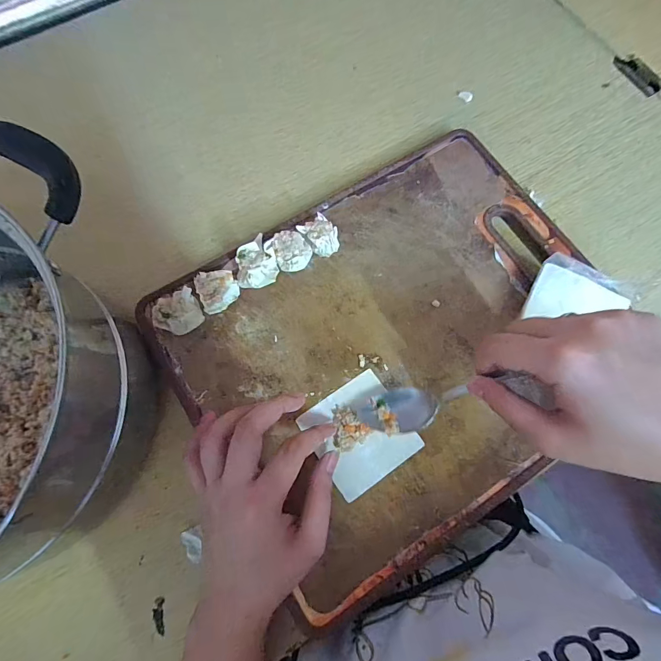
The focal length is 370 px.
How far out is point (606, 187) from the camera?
38.9 cm

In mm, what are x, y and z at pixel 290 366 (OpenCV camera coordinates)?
(-34, 31, 317)

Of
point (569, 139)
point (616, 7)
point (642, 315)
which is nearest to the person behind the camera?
point (642, 315)

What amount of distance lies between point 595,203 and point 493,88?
17.2 cm

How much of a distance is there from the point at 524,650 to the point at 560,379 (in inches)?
5.44

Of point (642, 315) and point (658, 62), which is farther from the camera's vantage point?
point (658, 62)

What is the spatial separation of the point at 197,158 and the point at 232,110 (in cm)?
6.9

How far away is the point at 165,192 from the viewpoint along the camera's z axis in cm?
37.7

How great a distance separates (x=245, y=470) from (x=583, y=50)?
57.4 centimetres

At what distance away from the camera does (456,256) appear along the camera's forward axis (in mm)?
349

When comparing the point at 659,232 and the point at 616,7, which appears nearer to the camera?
the point at 659,232

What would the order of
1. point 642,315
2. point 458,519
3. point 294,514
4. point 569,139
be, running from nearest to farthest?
point 642,315
point 294,514
point 458,519
point 569,139

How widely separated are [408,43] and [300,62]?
0.431 ft

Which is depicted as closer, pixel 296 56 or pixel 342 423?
pixel 342 423

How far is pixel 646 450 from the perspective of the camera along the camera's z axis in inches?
7.18

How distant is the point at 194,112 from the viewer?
0.410 m

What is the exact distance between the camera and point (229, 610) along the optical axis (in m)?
0.235

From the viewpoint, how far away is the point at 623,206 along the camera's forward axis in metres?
0.384

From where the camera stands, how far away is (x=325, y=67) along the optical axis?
425 millimetres

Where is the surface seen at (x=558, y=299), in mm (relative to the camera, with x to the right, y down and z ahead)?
(191, -26, 313)

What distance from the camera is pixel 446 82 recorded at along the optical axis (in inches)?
16.77

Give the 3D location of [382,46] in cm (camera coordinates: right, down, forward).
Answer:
(6.0, -33.1, 43.6)

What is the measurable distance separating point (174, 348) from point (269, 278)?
0.101 m
